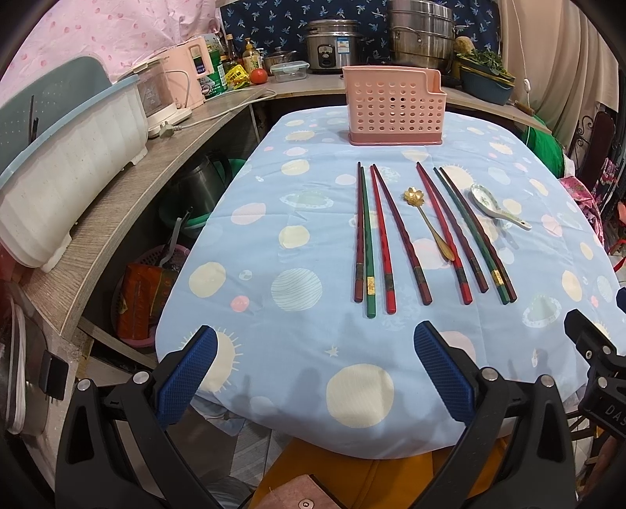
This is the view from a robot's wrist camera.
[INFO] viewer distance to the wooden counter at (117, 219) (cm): 24.6
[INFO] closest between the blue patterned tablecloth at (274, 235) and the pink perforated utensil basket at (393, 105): blue patterned tablecloth
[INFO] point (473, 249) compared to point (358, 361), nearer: point (358, 361)
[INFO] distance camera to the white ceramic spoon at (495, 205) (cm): 26.4
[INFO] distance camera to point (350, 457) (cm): 14.9
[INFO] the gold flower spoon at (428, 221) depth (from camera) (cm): 26.7
